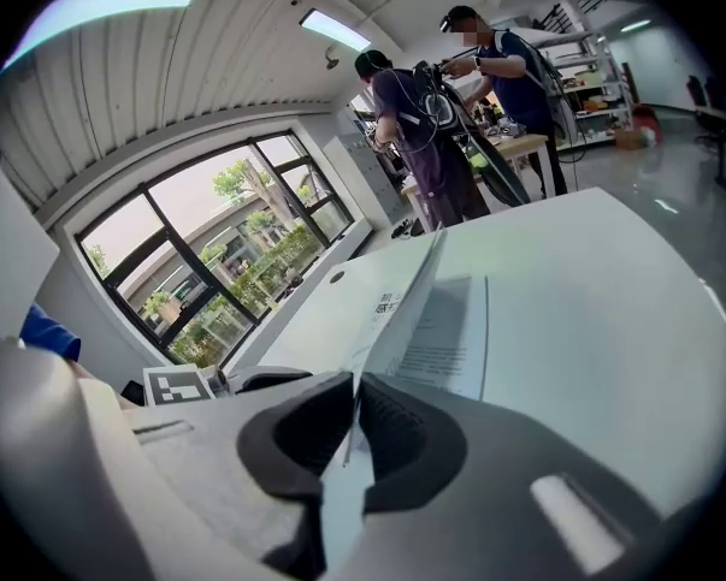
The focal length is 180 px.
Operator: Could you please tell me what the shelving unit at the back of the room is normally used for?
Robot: Storing items.
Operator: Let me know the depth of point (293, 282).
Robot: 2.28 m
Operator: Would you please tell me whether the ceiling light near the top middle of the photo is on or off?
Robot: The ceiling light is on.
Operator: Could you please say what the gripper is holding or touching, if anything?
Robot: The gripper is holding a sheet of paper between its black fingers.
Operator: How much distance separates the camera from the printed page at (452, 336)?
Robot: 0.20 m
